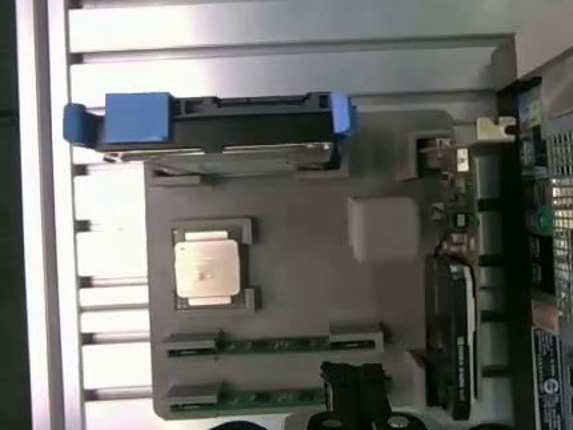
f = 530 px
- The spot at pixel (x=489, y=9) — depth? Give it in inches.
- ~14.3 inches
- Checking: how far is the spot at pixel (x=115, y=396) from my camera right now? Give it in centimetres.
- ~38.7 centimetres
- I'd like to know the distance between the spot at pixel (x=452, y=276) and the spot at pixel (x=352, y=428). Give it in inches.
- ~7.9 inches
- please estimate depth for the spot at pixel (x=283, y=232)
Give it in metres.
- ~0.368 metres
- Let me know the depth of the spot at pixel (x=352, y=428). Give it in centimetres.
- ~10.9 centimetres
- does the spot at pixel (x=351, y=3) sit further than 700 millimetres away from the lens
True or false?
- false
